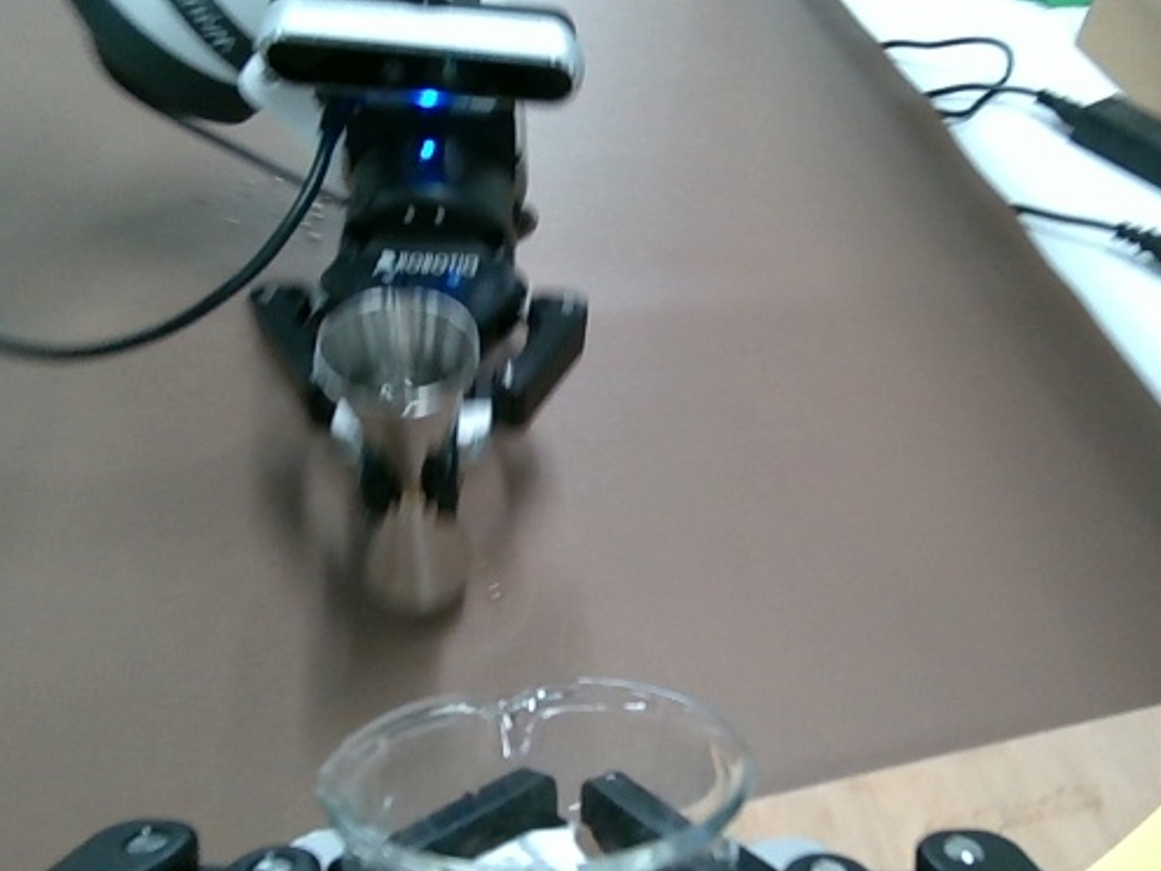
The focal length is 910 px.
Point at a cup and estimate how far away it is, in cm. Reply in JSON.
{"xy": [548, 813], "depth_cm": 12.7}
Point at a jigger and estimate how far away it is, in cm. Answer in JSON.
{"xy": [396, 350], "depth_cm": 28.2}
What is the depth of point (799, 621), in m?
0.381
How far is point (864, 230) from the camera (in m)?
0.583
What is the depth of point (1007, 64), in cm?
77.5
